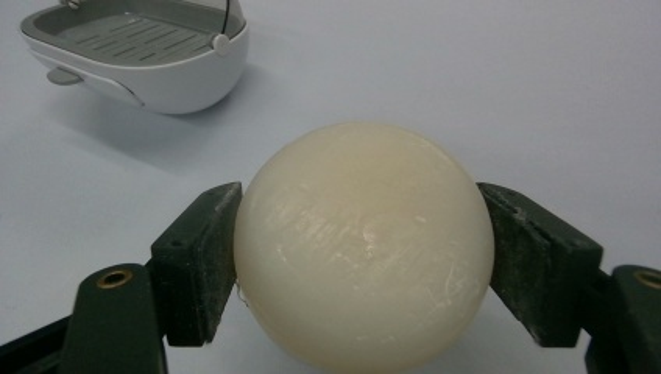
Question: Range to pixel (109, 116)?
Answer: It's roughly 22.4 centimetres from the lens.

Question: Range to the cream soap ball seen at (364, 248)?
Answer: It's roughly 7.4 centimetres from the lens.

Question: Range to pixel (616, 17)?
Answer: It's roughly 21.3 centimetres from the lens.

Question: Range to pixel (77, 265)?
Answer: It's roughly 16.6 centimetres from the lens.

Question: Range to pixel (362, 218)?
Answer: It's roughly 7.7 centimetres from the lens.

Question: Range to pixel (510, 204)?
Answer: It's roughly 8.3 centimetres from the lens.

